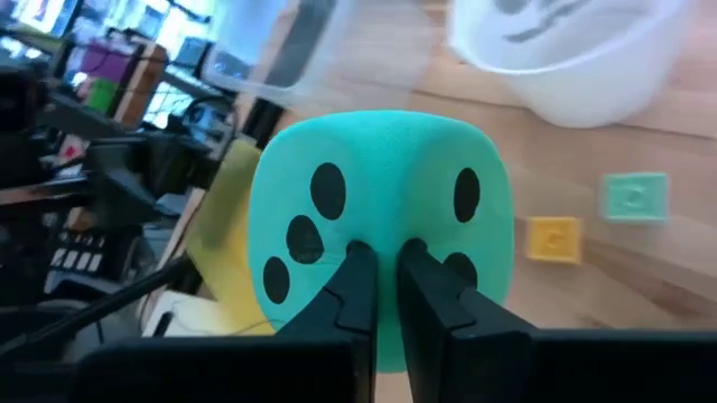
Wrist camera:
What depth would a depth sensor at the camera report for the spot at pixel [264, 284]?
5.4 in
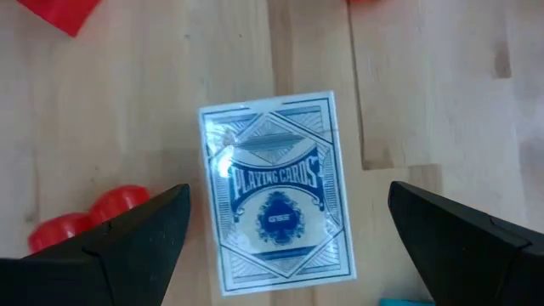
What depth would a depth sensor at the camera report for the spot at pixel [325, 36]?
5.9 in
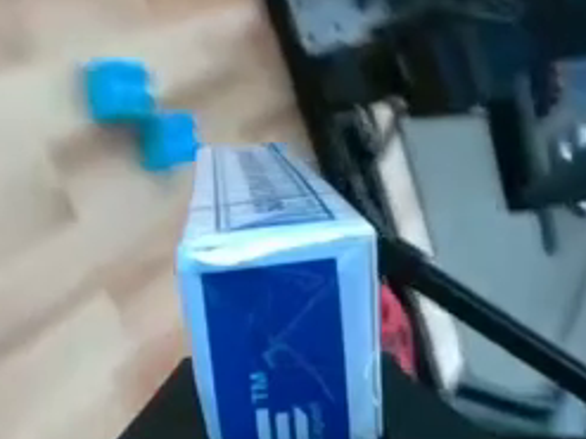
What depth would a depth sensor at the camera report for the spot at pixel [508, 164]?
41.8 in
